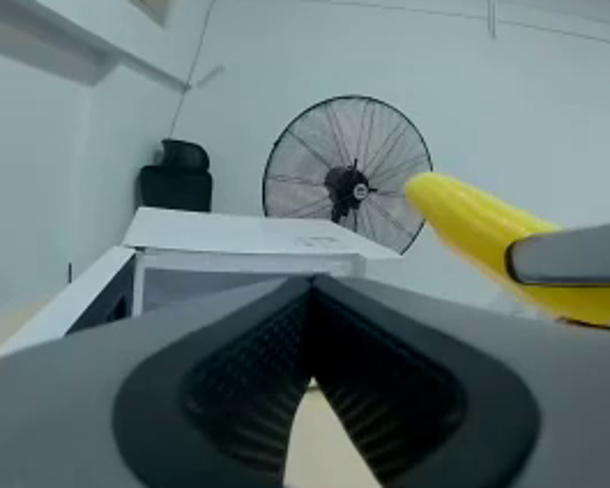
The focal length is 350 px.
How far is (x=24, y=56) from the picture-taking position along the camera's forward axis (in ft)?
2.681

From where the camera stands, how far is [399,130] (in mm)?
1398

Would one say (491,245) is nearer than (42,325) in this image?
Yes

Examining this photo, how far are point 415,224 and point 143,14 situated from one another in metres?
1.494

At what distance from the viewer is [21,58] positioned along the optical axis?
81.4cm

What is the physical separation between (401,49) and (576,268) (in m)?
1.973

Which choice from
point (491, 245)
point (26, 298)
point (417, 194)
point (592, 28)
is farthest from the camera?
point (592, 28)

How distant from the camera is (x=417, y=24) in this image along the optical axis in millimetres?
1683

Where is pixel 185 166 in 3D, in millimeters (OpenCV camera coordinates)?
(-619, -371, 1714)

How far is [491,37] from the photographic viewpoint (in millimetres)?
1672

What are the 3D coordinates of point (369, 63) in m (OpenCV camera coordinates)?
(0.379, -1.000, 1.759)

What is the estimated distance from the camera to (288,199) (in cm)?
141.3

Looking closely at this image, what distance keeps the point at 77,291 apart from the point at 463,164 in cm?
197.4

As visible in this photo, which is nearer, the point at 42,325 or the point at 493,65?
the point at 42,325

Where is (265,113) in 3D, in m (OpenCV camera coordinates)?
(-0.225, -0.721, 1.857)

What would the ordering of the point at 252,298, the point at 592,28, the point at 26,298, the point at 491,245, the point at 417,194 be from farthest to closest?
1. the point at 592,28
2. the point at 26,298
3. the point at 417,194
4. the point at 491,245
5. the point at 252,298

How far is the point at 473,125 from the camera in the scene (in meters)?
1.806

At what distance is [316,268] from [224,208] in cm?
152.0

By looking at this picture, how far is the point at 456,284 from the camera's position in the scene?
200.5cm

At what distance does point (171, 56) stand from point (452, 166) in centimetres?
164.6

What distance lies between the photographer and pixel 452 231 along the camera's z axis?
21.6 centimetres

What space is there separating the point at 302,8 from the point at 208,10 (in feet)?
1.921
